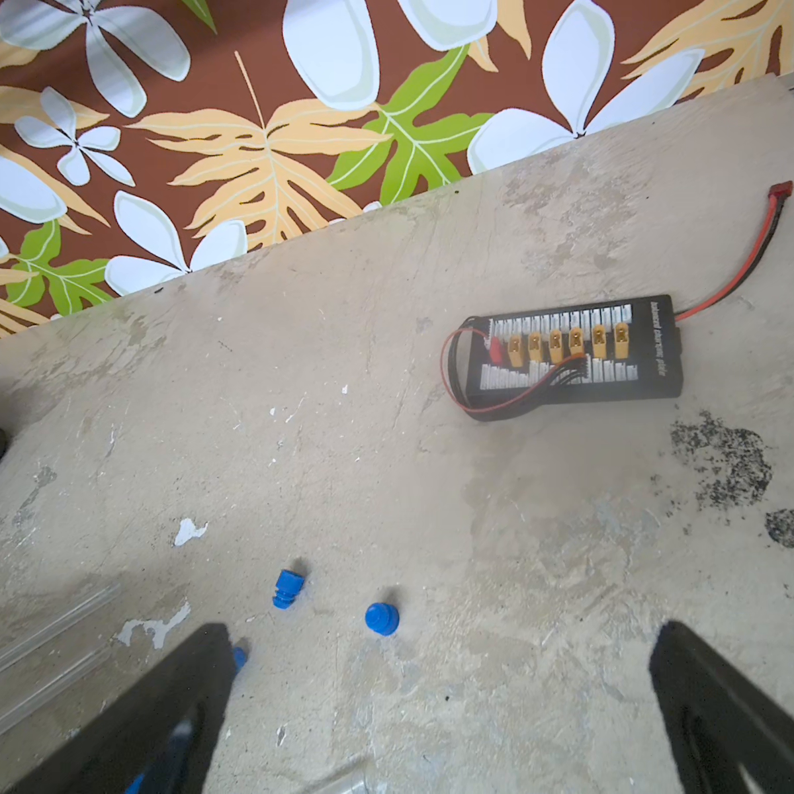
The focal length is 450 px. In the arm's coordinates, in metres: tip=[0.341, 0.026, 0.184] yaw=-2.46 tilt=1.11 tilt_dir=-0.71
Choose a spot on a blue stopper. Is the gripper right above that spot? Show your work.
Blue stopper: at (382, 613)
Where the gripper would land: (550, 699)
Offset right in the image: about -0.090 m
Offset up in the image: about 0.040 m
Image right, in the arm's axes = (cos(yaw), sin(yaw)) = (cos(-2.46), sin(-2.46)) = (-0.777, -0.630)
Image up, in the arm's axes = (-sin(yaw), cos(yaw)) = (0.630, -0.777)
Move = offset right * image right + offset up * image up = -0.090 * (-0.777, -0.630) + 0.040 * (0.630, -0.777) = (0.095, 0.026) m
Target = tip + move = (0.341, 0.026) + (0.095, 0.026) = (0.436, 0.052) m
Length of the move = sqrt(0.095^2 + 0.026^2) = 0.098 m
Lined up (within 0.02 m)? 0.098 >= 0.02, so no
